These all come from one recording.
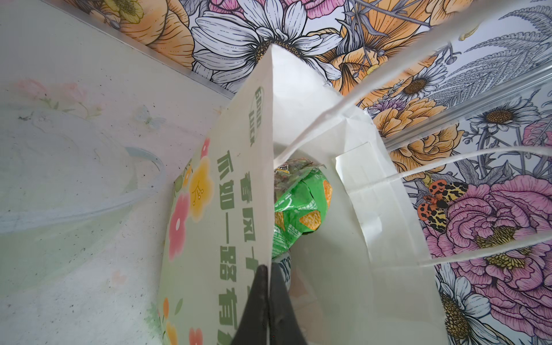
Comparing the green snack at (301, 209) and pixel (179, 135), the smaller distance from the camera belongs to the green snack at (301, 209).
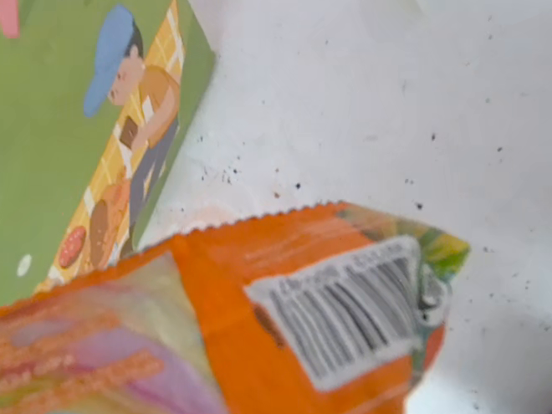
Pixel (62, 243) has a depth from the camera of 0.179 metres.
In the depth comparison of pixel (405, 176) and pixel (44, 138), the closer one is pixel (44, 138).
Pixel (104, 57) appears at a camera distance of 0.177 metres.
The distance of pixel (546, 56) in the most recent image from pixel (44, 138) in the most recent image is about 0.209 metres.
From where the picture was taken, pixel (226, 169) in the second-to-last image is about 0.133 metres away.
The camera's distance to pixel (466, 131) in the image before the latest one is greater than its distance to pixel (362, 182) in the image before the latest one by 0.408 metres.
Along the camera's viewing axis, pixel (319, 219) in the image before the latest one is 0.167 metres out.
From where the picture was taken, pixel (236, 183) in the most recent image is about 0.259 metres away.
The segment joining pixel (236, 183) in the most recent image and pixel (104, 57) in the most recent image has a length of 0.097 metres.
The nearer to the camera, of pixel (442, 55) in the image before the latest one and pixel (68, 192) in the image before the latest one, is pixel (68, 192) in the image before the latest one.
